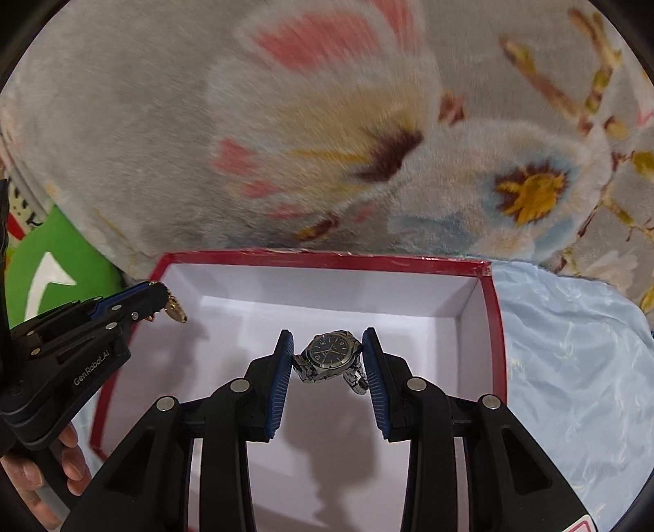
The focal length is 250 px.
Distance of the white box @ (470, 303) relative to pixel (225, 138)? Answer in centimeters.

approx. 23.4 centimeters

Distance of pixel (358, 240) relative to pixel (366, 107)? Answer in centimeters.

approx. 13.2 centimeters

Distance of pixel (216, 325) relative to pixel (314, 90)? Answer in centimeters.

approx. 26.8 centimeters

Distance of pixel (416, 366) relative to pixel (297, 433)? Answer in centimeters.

approx. 12.5 centimeters

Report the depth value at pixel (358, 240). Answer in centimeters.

approx. 24.1 centimeters

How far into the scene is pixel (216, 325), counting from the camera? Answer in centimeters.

approx. 28.4 centimeters

